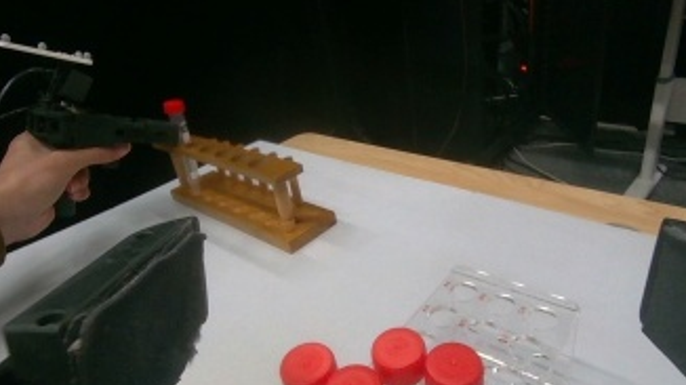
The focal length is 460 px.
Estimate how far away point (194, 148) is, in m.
0.52
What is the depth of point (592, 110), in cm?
160.1
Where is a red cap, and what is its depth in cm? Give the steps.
Pixel: (400, 346)
Edges: (373, 357), (424, 357)
Size in the image = 424 - 373 = 51 px
Real size ≈ 1.9 cm
Depth = focal length · real size / size in the image = 460 · 1.9 / 51 = 17.1 cm
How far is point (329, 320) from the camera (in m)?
0.37
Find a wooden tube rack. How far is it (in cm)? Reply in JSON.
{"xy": [247, 194], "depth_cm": 55.5}
